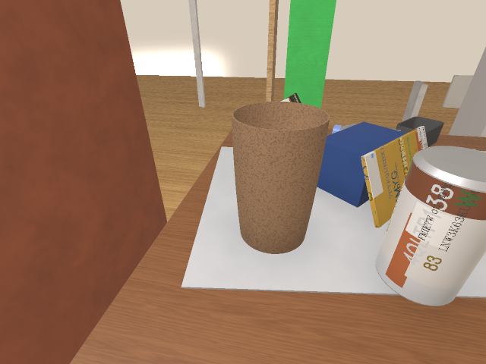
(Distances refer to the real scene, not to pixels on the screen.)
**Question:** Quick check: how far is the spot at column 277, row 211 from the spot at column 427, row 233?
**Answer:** approx. 4.5 inches

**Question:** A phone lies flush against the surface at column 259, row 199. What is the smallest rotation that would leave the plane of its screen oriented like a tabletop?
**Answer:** approx. 88 degrees

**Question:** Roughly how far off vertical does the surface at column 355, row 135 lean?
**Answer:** approx. 90 degrees

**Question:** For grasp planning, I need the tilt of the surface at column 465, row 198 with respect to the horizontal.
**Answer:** approx. 90 degrees

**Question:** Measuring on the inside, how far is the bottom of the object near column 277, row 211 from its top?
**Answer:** approx. 5.3 inches

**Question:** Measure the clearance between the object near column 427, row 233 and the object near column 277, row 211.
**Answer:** approx. 2.6 inches

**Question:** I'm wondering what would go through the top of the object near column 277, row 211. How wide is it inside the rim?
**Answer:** approx. 3.3 inches

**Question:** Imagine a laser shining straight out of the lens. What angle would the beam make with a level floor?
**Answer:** approx. 31 degrees

